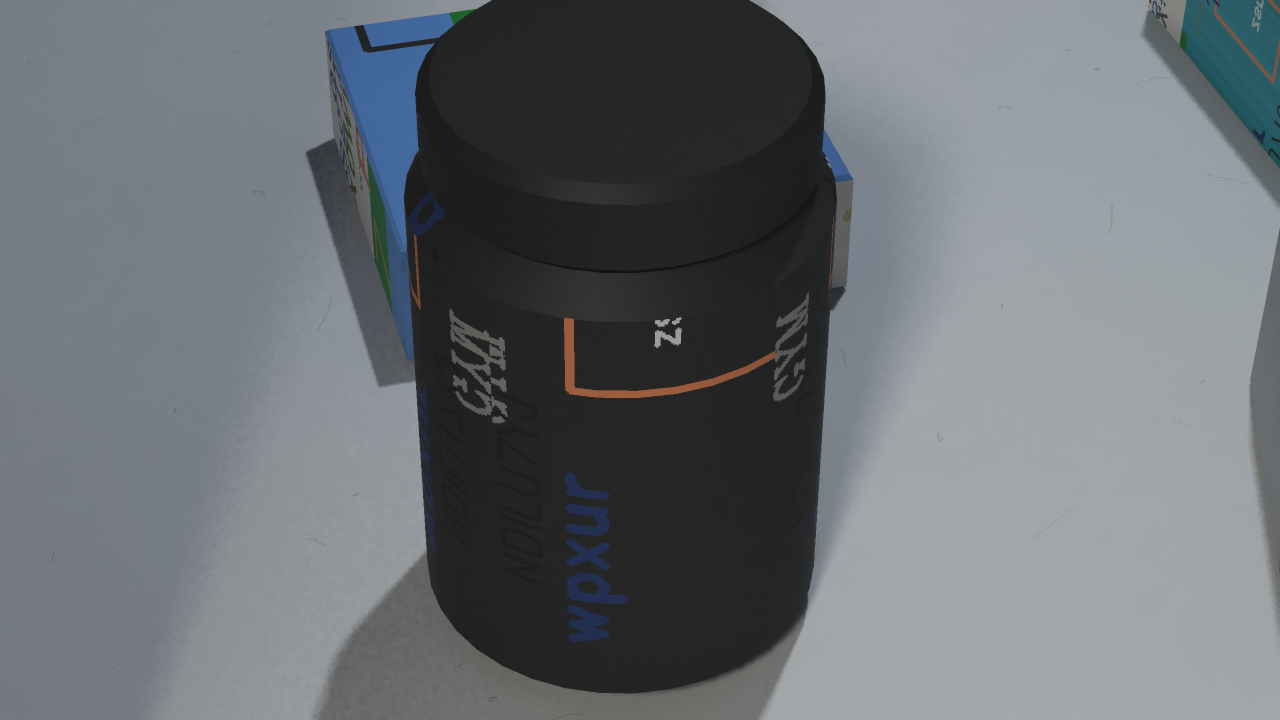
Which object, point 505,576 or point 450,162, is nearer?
point 450,162

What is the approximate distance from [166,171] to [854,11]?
0.15m

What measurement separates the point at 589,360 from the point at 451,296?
0.88 inches

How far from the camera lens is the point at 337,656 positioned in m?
0.42

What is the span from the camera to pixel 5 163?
1.734ft

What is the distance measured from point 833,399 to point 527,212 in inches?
5.08

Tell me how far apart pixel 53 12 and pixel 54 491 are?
15.6 cm

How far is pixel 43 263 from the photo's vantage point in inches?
19.80

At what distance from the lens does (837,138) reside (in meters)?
0.54

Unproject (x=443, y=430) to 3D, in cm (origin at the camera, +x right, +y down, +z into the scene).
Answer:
(-2.9, 1.0, 39.3)

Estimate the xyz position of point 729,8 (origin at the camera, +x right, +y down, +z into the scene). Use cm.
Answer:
(1.3, -5.1, 38.7)

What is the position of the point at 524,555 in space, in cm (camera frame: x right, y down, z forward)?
(-1.7, 2.9, 39.5)

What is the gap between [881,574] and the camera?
1.438 ft

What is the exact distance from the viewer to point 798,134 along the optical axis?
1.195 feet

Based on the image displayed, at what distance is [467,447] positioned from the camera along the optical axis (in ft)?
1.28

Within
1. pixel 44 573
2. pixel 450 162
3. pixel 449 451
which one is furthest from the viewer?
pixel 44 573

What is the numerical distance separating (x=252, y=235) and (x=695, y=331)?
16.7 cm

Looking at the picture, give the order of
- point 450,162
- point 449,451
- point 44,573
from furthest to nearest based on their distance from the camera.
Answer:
point 44,573, point 449,451, point 450,162

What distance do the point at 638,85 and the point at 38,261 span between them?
0.576ft

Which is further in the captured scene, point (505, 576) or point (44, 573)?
point (44, 573)

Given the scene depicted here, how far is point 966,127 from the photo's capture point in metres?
0.54

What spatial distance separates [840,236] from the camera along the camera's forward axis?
48.9 centimetres

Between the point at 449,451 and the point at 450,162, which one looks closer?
the point at 450,162
